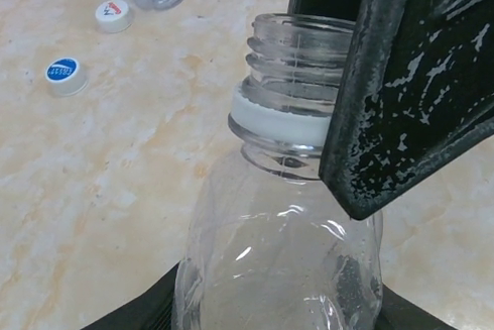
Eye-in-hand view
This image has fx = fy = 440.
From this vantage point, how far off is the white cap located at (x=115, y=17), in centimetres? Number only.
38
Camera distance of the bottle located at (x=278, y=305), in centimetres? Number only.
9
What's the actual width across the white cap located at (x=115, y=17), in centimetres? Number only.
3
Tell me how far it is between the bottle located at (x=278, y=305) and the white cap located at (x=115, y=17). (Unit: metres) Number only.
0.38
